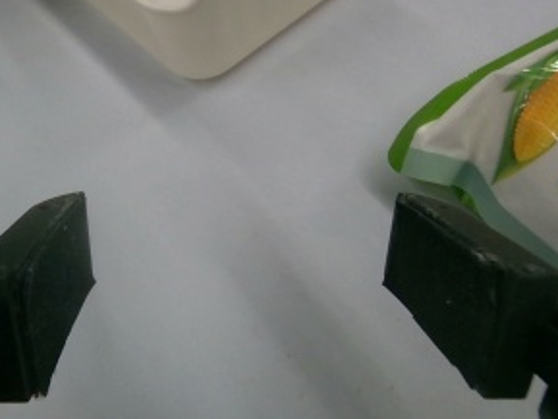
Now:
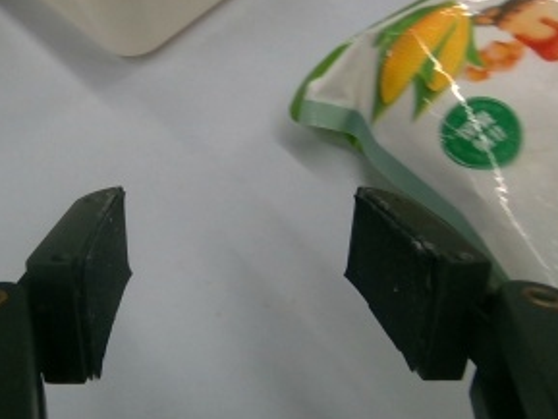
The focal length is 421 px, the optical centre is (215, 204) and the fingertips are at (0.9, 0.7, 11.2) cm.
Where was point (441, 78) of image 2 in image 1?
out of view
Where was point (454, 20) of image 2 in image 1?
out of view
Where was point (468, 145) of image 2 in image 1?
out of view
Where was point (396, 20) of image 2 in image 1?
[535, 58]
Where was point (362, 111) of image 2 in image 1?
[479, 164]
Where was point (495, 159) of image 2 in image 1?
out of view
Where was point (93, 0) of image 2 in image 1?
[165, 21]
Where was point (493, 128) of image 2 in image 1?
out of view
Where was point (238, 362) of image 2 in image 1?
out of view
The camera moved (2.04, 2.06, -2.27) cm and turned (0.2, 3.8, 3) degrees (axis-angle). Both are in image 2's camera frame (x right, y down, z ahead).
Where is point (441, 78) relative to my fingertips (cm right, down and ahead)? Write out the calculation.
In image 1: out of view, so can't triangulate
Depth ≈ 14.7 cm
Right of the camera = (x − centre x) × depth ÷ focal length = (441 − 215) × 14.7 ÷ 421 = 7.9 cm
Down from the camera = (y − centre y) × depth ÷ focal length = (78 − 204) × 14.7 ÷ 421 = -4.4 cm
From the fingertips = (right, down, depth) − fingertips = (7.9, -4.4, 14.7) − (0.9, 0.7, 11.2) = (7.0, -5.1, 3.5) cm
Would closing now pinch that exact spot? no
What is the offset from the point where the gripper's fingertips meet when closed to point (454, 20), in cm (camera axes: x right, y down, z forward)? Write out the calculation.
In image 1: out of view, so can't triangulate
Depth ≈ 15.4 cm
Right of the camera = (x − centre x) × depth ÷ focal length = (454 − 215) × 15.4 ÷ 421 = 8.7 cm
Down from the camera = (y − centre y) × depth ÷ focal length = (20 − 204) × 15.4 ÷ 421 = -6.7 cm
From the fingertips = (right, down, depth) − fingertips = (8.7, -6.7, 15.4) − (0.9, 0.7, 11.2) = (7.8, -7.4, 4.2) cm
Would closing now pinch that exact spot? no
